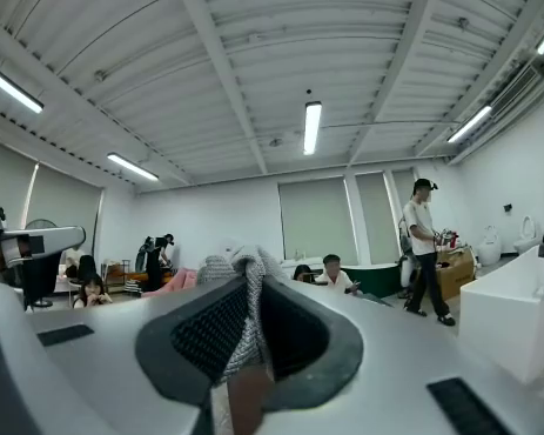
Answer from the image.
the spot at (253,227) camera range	3.841 metres
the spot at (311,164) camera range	3.698 metres
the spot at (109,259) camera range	3.325 metres
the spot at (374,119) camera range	2.184 metres
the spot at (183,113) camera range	1.945 metres
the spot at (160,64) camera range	1.158 metres
